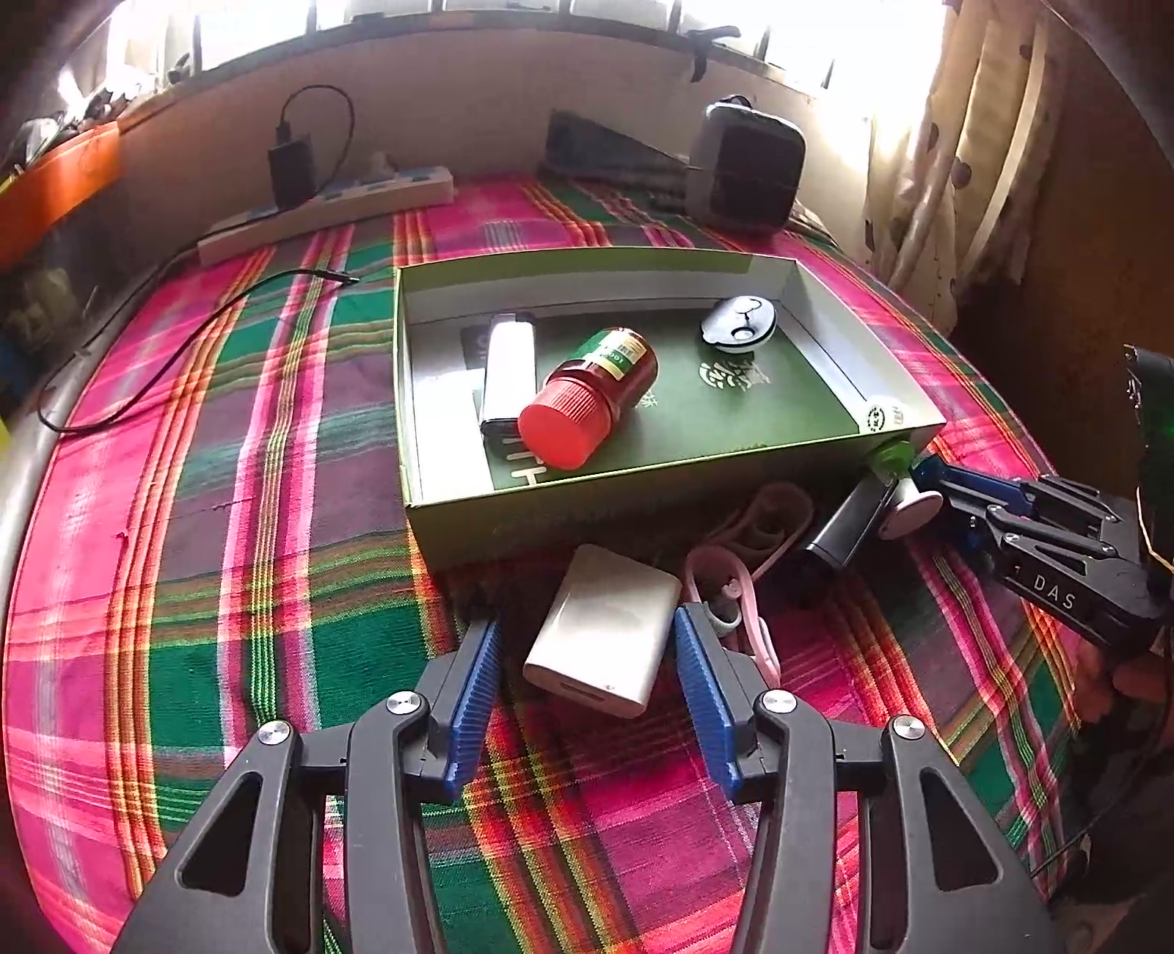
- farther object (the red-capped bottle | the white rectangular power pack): red-capped bottle
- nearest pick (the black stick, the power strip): black stick
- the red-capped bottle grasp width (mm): 29
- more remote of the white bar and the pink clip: white bar
